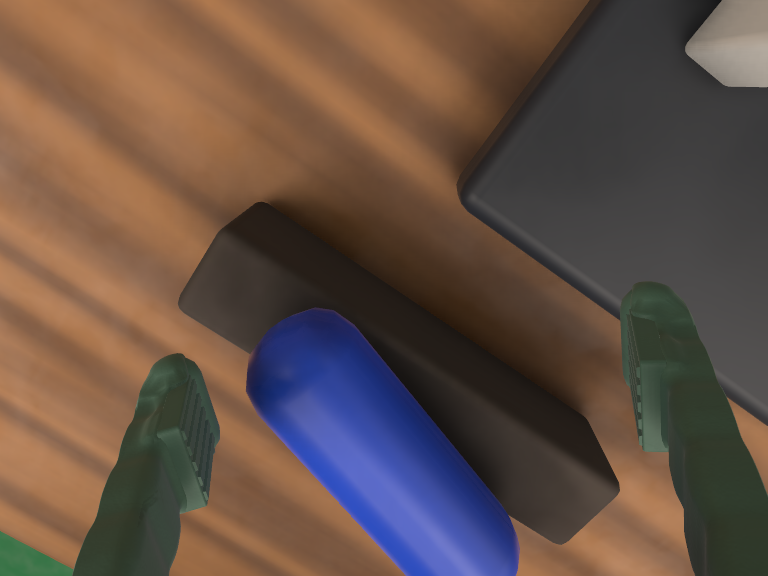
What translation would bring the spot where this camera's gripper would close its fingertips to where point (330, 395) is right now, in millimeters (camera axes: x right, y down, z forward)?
(-24, 9, -2)

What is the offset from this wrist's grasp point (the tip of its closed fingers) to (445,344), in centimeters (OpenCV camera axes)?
(1.8, 0.0, 6.3)

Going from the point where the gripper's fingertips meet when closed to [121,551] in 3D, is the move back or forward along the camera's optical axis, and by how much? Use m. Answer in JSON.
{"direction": "back", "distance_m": 0.070}

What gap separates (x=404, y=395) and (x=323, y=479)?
3.8 cm

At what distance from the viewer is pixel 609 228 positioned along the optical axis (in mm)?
212

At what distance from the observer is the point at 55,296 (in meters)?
0.273

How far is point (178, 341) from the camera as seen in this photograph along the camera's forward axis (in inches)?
10.93

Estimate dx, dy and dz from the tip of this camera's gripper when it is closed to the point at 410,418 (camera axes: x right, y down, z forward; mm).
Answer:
(1, 20, 14)

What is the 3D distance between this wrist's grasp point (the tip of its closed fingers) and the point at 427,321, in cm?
7.4

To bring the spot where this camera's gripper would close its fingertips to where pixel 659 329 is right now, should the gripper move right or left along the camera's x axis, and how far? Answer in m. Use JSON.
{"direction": "right", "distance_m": 0.062}

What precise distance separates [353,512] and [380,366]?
1.99 inches

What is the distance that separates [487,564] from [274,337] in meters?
0.106

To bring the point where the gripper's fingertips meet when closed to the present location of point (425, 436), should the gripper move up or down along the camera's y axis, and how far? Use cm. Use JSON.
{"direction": "down", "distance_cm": 2.6}

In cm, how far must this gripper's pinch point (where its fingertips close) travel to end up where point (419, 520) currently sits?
5.4

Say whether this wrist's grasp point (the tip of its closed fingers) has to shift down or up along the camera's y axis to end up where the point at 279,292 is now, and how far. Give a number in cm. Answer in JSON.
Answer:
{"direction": "up", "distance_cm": 2.2}

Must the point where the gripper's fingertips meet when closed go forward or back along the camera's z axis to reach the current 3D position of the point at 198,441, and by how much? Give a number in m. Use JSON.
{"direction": "back", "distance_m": 0.021}

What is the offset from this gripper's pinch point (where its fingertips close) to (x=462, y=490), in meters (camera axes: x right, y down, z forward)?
(0.019, 0.045, 0.018)

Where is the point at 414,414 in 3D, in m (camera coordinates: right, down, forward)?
(0.010, 0.043, 0.192)

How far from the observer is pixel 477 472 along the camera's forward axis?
0.749ft

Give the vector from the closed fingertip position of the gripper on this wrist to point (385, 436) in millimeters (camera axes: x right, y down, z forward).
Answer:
(-7, 23, 5)
